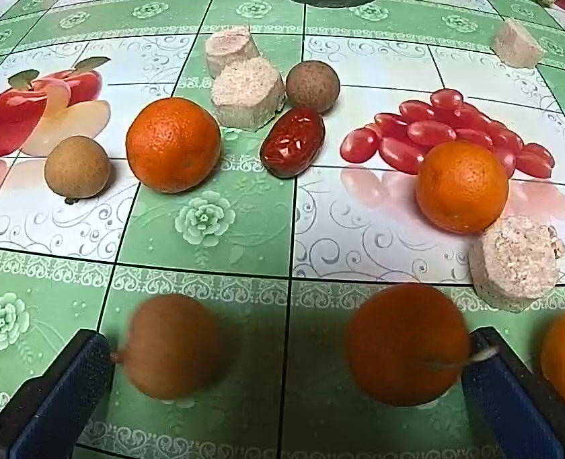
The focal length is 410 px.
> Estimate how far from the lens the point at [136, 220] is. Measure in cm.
13.9 cm, roughly.
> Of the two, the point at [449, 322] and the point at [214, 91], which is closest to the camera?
The point at [449, 322], I think.
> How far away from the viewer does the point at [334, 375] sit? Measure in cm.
Somewhere near 11.0 cm.
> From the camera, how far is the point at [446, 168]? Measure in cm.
11.8 cm or so.
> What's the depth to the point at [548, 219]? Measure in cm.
Looks like 13.7 cm.
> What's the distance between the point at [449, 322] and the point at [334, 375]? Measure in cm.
3.5 cm or so.
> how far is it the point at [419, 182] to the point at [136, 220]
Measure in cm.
9.7 cm or so.
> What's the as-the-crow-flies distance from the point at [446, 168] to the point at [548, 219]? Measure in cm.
Roughly 5.8 cm.
